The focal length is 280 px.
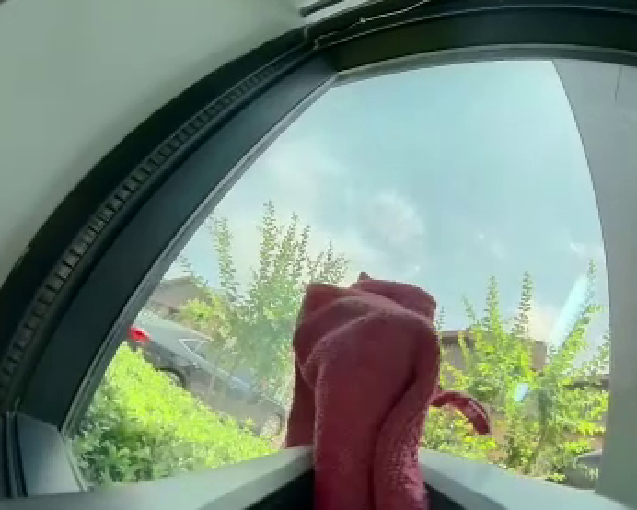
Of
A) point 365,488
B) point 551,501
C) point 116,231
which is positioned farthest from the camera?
point 116,231

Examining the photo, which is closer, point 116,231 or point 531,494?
point 531,494

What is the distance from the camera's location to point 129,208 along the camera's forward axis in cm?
30.1

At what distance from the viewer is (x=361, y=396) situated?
7.8 centimetres

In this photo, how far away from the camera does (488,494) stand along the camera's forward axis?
1.79 inches

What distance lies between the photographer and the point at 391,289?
114mm

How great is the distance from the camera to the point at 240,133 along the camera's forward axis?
0.415 m

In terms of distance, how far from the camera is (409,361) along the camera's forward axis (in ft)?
0.271

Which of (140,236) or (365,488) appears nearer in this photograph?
(365,488)

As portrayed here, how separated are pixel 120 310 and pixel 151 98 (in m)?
0.275

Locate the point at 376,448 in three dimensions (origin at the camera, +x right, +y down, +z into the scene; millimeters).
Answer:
(16, 57, 68)

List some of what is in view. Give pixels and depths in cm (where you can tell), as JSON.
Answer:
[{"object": "cloth", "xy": [365, 435], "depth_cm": 7.1}, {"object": "pane", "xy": [404, 253]}]

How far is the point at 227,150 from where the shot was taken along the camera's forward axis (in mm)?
400

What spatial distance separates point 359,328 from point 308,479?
0.172 feet

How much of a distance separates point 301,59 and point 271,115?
0.478ft

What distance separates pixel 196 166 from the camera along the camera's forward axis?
365 millimetres

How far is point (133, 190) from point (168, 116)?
0.385ft

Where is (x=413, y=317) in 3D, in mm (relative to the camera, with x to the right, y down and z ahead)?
(33, 21, 91)
